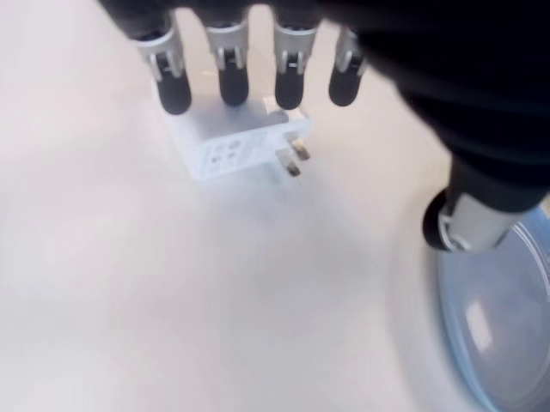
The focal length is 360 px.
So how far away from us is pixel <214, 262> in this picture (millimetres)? Somewhere near 155 millimetres.
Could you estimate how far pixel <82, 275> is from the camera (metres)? Close to 0.134 metres.
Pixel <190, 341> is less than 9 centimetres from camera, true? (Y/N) N
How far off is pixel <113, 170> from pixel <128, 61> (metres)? Close to 0.084 metres.
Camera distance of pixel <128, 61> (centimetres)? That's 19.8 centimetres.
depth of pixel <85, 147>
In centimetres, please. Maybe 16.3 centimetres.
